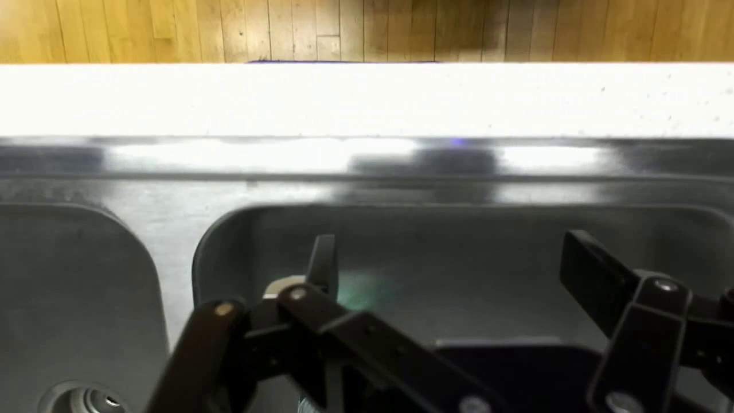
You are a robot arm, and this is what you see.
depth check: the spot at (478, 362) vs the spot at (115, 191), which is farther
spot at (115, 191)
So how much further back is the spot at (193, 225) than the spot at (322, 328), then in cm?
16.4
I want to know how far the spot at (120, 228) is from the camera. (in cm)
27.6
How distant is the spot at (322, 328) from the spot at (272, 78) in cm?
17.3
